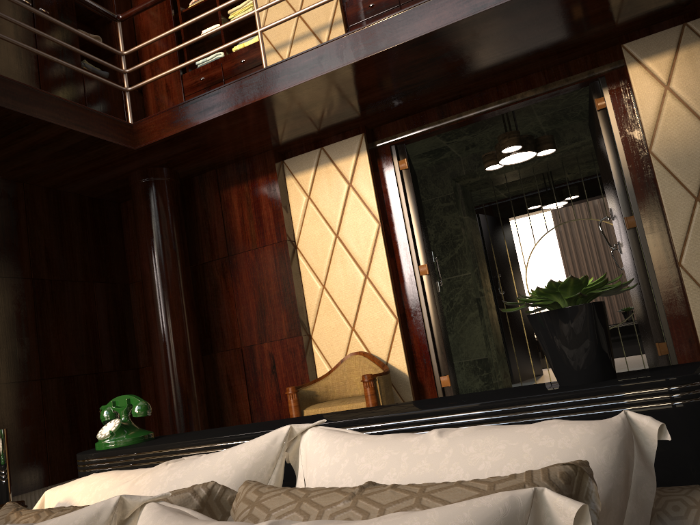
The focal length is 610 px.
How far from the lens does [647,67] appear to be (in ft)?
10.2

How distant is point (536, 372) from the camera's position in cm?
505

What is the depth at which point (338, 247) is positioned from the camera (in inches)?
149

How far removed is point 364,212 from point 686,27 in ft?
6.38

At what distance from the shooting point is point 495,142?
490 cm

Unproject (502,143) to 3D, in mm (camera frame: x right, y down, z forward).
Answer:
(1004, -787, 4001)

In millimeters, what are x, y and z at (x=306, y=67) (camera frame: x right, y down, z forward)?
(-222, -999, 3102)

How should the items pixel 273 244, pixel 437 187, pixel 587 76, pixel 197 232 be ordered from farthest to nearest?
pixel 437 187, pixel 197 232, pixel 273 244, pixel 587 76

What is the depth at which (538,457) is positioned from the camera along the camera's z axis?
81 cm

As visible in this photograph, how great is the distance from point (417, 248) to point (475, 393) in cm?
243

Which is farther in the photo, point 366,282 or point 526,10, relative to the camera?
point 366,282

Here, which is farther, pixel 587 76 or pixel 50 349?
pixel 50 349

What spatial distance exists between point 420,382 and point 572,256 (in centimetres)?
211

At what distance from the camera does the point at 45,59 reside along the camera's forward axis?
3.90 metres

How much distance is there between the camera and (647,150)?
312 cm

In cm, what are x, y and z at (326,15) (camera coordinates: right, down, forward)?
(-15, -160, 394)

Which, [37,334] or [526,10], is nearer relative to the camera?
[526,10]

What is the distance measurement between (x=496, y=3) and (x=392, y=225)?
1472 millimetres

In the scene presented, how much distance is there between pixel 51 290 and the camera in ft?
12.4

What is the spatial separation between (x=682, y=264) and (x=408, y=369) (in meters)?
1.54

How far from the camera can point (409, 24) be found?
9.42 ft

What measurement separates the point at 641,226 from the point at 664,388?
2.45 m

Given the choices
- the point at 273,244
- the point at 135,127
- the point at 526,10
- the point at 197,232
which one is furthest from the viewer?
the point at 197,232
